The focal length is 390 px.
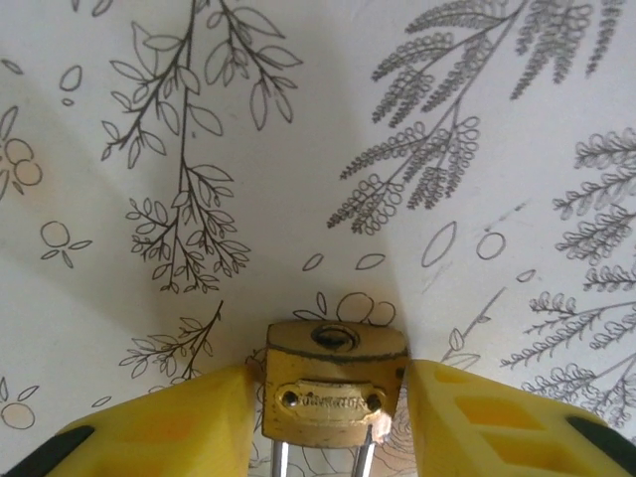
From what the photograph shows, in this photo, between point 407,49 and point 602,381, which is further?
point 602,381

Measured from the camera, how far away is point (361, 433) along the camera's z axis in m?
0.085

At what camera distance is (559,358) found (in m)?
0.095

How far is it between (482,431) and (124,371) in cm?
7.8

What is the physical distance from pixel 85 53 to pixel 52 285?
0.048 meters

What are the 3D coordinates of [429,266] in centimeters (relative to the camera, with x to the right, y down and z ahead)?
(2.3, 0.6, 8.4)

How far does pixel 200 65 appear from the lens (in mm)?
67

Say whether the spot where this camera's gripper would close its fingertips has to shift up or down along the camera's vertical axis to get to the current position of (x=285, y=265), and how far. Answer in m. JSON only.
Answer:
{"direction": "up", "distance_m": 0.029}

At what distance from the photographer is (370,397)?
3.21 inches

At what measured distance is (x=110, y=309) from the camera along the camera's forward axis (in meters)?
0.085

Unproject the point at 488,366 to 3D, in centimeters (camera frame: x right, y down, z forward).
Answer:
(4.1, 3.1, 9.5)

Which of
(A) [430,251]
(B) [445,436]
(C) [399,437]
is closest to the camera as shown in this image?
(B) [445,436]

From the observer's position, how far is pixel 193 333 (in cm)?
8.8

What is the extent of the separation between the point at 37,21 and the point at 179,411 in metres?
0.072

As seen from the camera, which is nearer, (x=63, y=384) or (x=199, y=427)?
(x=199, y=427)

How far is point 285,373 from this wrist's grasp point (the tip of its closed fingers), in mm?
17

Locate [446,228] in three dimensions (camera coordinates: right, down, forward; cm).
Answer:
(2.6, -0.2, 8.1)

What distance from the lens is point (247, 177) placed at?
0.246ft

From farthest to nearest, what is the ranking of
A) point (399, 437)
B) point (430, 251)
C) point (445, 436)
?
point (399, 437)
point (430, 251)
point (445, 436)

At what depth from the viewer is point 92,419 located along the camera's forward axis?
6.7 cm

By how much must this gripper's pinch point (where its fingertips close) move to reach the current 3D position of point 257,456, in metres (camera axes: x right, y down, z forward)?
(-0.019, 0.024, 0.009)

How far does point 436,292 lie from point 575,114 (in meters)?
0.044

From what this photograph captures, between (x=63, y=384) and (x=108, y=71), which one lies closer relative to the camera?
(x=108, y=71)

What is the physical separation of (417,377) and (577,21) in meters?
0.072

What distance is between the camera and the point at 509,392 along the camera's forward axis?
7.2cm

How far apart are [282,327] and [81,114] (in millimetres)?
57

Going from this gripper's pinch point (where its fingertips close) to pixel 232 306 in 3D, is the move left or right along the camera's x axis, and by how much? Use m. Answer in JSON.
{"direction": "left", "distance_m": 0.022}
